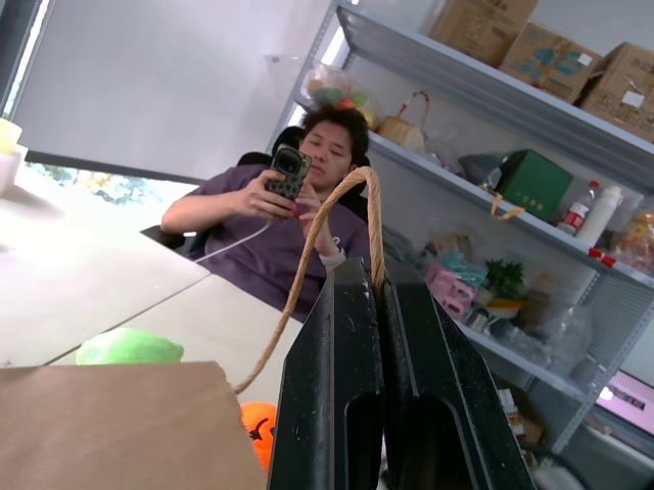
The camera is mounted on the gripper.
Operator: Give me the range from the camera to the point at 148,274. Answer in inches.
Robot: 22.2
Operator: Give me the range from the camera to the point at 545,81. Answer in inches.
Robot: 51.1
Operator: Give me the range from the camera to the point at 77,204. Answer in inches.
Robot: 25.5
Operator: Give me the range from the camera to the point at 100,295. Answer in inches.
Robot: 17.9
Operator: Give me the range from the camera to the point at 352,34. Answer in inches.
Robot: 59.5
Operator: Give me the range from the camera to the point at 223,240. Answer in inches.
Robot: 40.9
